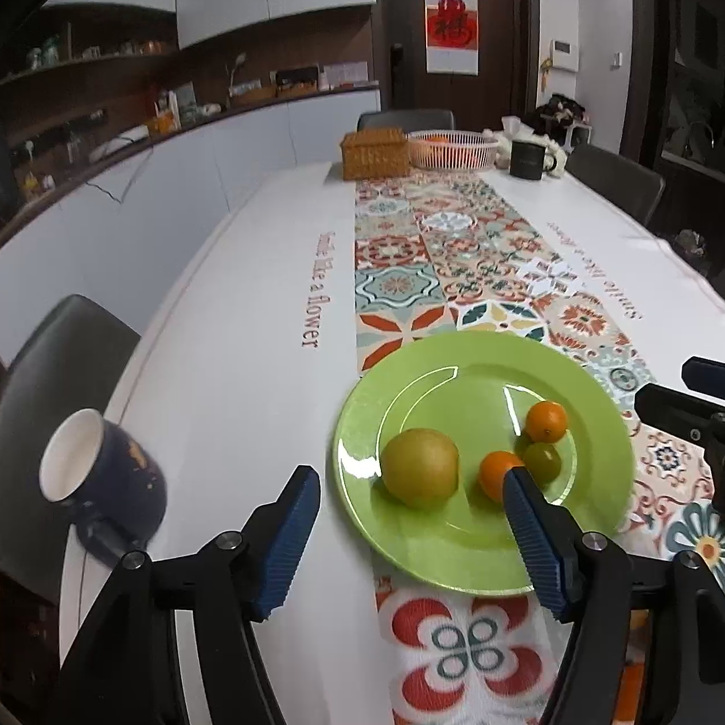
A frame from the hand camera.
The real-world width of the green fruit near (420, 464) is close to 1.8in.
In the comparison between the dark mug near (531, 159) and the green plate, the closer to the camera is the green plate.
